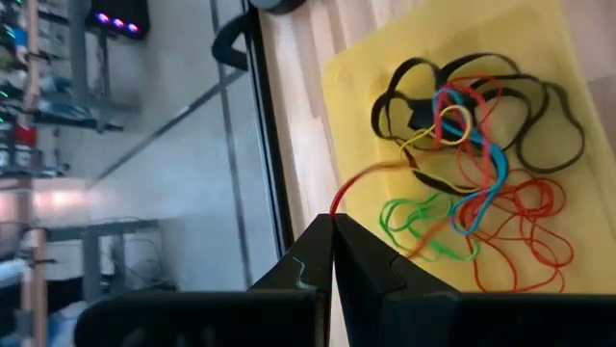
Q: Estimate the distance from the camera to pixel x=225, y=249. (Unit: metres) Number only.
A: 2.13
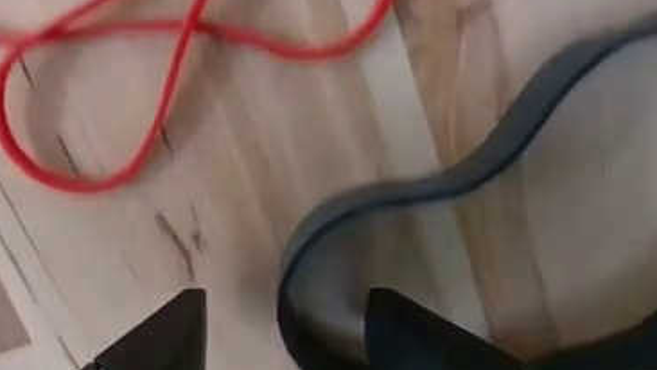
Q: Estimate the distance from the camera to pixel x=417, y=124. (Unit: metres) Number only.
A: 0.10
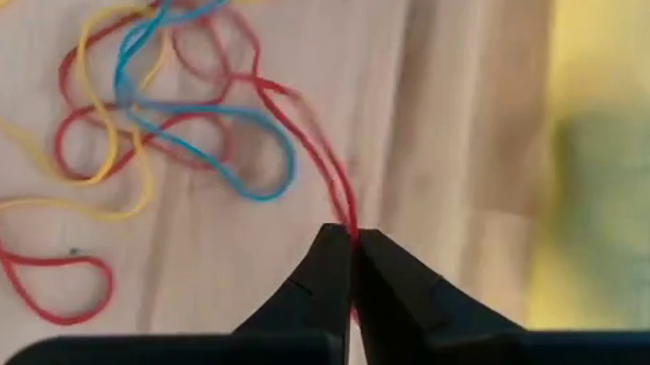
Q: Estimate the distance from the camera to pixel x=154, y=160. (Unit: metres) Number only.
A: 0.17
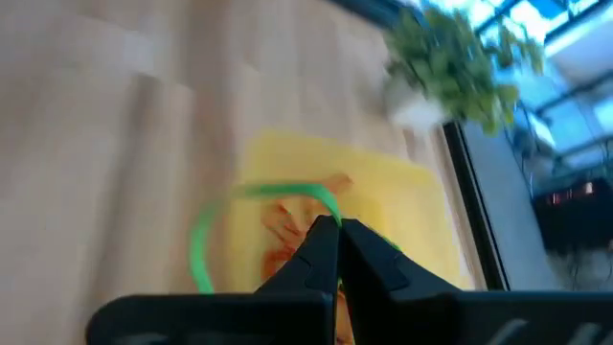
Q: Estimate the distance from the camera to pixel x=571, y=222. (Unit: metres) Number only.
A: 2.32
